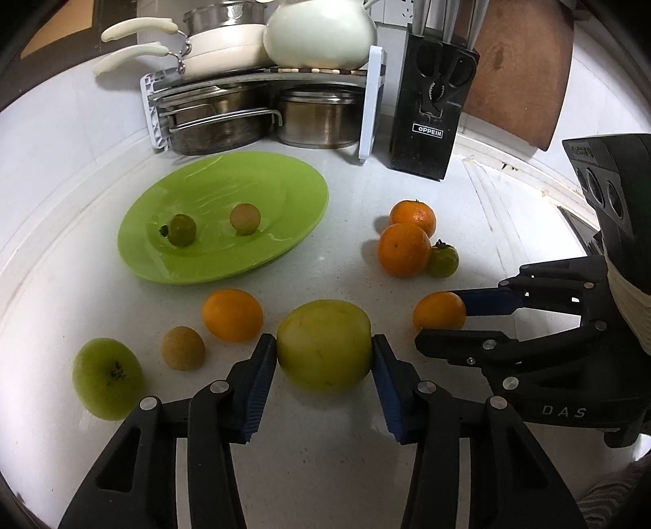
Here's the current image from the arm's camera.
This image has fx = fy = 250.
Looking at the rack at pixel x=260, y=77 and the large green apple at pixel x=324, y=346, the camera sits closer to the large green apple.
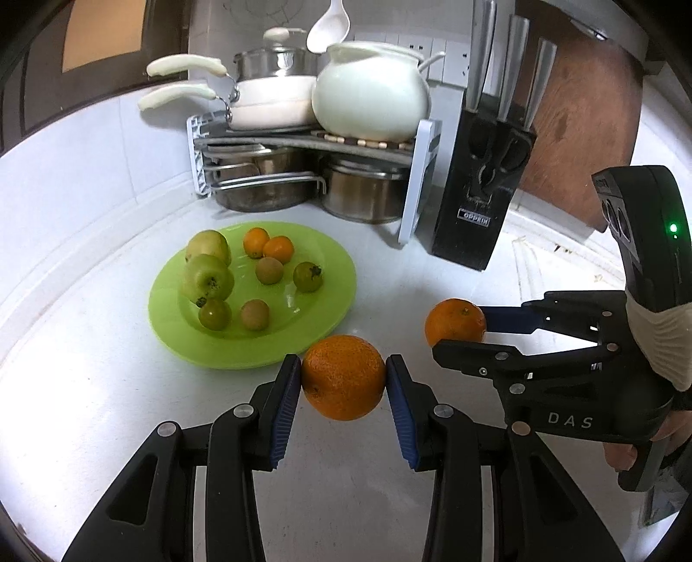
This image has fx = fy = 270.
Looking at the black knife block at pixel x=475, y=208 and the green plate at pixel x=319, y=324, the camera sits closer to the green plate.
